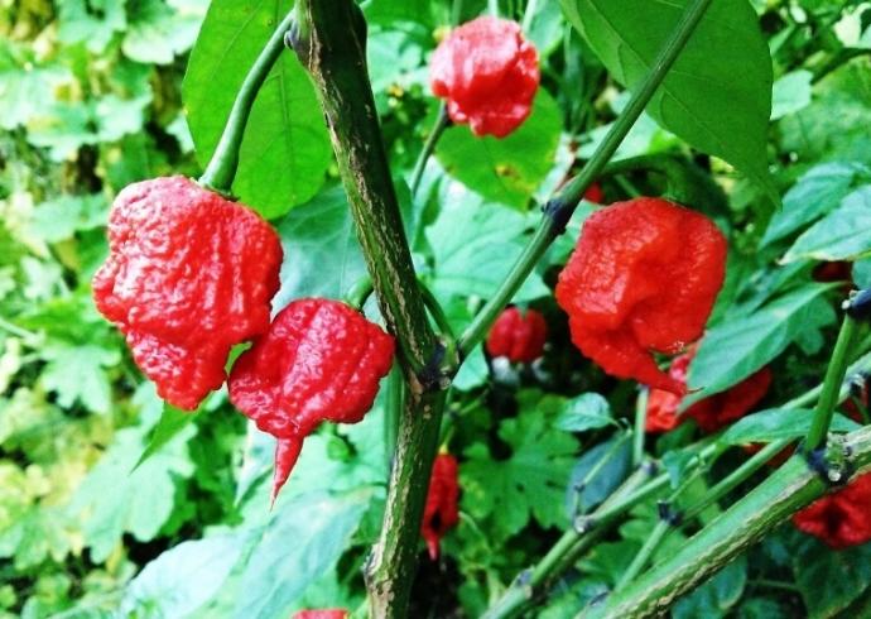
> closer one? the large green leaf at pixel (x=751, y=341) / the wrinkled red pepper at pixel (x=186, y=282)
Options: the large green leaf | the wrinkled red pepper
the wrinkled red pepper
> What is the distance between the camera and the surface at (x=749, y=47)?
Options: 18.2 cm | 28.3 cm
28.3 cm
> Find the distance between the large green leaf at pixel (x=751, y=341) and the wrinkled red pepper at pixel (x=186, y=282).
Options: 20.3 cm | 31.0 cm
20.3 cm
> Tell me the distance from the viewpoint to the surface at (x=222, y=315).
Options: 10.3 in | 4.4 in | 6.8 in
10.3 in
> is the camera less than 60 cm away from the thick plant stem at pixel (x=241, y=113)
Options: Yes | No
Yes
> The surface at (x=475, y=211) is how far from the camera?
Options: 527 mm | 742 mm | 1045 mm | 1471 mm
527 mm
